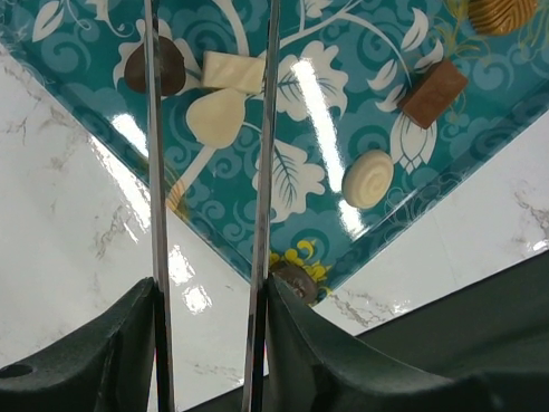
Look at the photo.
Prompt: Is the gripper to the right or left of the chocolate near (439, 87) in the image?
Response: left

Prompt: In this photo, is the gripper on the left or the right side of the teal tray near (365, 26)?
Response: left

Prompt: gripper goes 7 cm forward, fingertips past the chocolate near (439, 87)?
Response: no

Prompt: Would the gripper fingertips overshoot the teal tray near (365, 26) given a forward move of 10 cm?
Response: no

